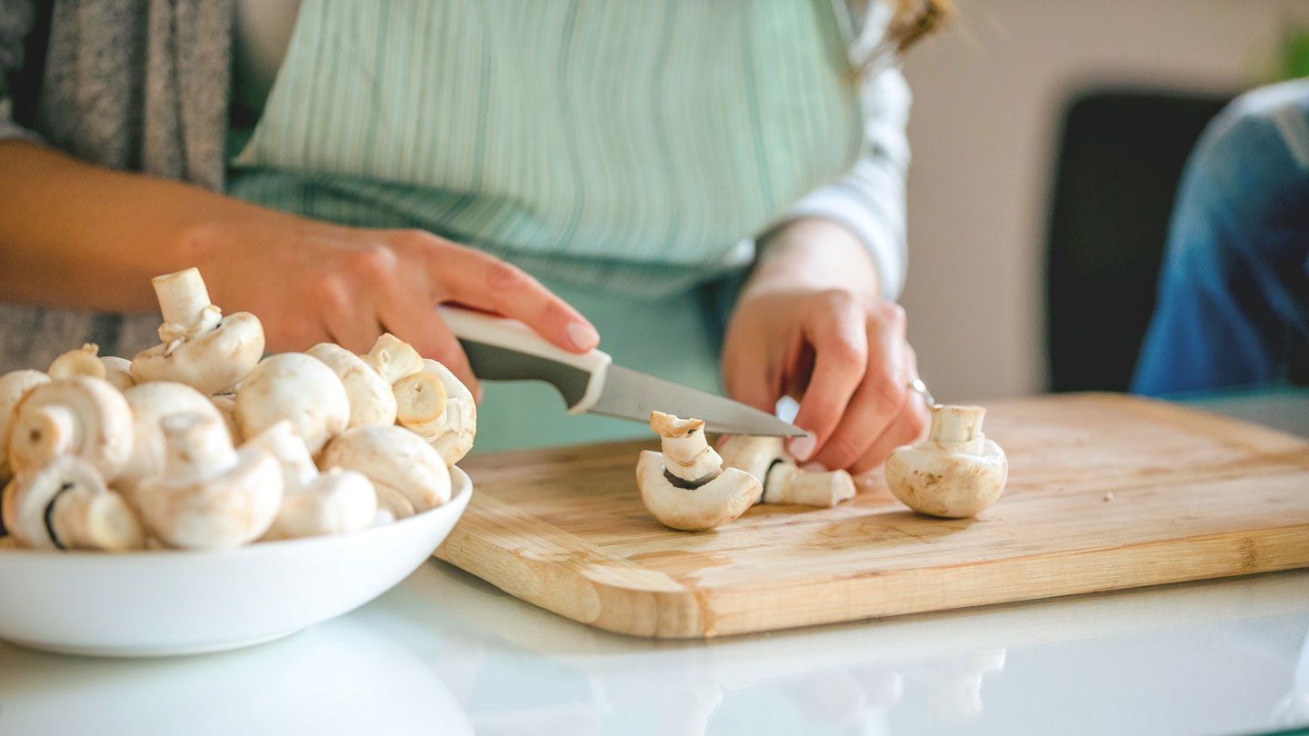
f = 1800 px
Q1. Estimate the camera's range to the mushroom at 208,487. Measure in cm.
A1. 66.2 centimeters.

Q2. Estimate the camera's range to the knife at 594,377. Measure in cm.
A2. 95.8 centimeters.

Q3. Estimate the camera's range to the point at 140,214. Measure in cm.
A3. 103.7 centimeters.

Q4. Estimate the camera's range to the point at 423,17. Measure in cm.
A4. 110.4 centimeters.

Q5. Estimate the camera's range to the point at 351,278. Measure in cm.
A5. 95.9 centimeters.

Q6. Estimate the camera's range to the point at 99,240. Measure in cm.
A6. 104.7 centimeters.

